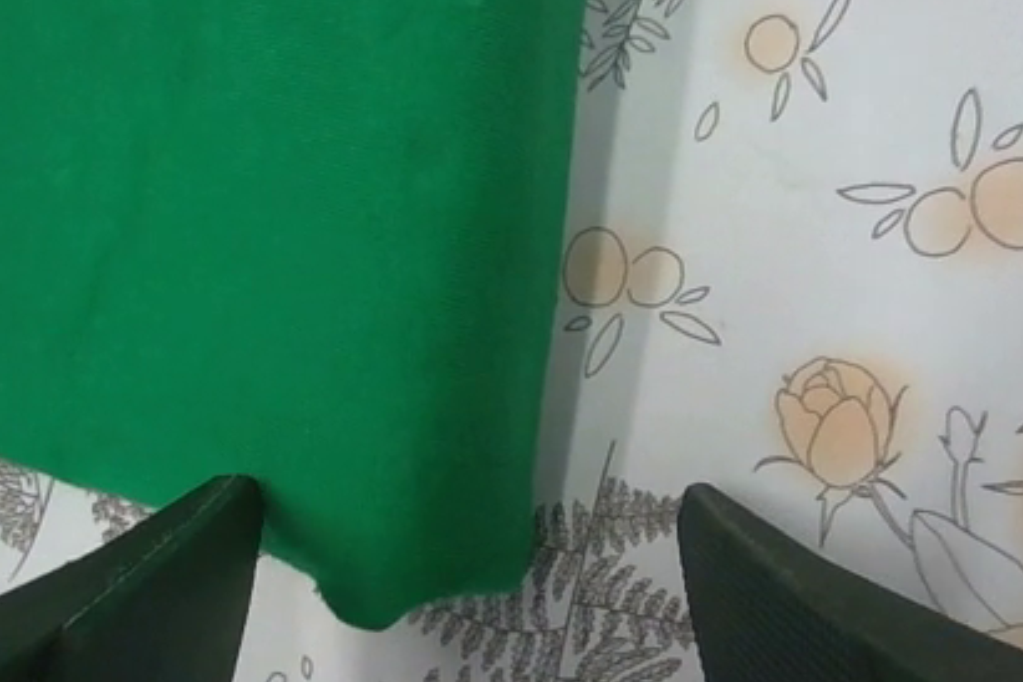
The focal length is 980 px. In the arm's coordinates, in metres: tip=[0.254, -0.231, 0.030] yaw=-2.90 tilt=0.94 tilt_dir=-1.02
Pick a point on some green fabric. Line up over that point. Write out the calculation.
Green fabric: at (133, 110)
Spot straight below the gripper: (461, 500)
Gap right in the image: about -0.063 m
Gap up in the image: about 0.066 m
Image right, in the arm's axes = (cos(yaw), sin(yaw)) = (cos(-2.90), sin(-2.90)) = (-0.971, -0.239)
Image up, in the arm's axes = (-sin(yaw), cos(yaw)) = (0.239, -0.971)
Move = gap right * image right + gap up * image up = -0.063 * (-0.971, -0.239) + 0.066 * (0.239, -0.971) = (0.077, -0.049) m
New position = tip + move = (0.254, -0.231) + (0.077, -0.049) = (0.331, -0.280) m
Distance to move = sqrt(0.077^2 + (-0.049)^2) = 0.091 m
Lined up before moving (within 0.02 m)? 0.091 >= 0.02, so no
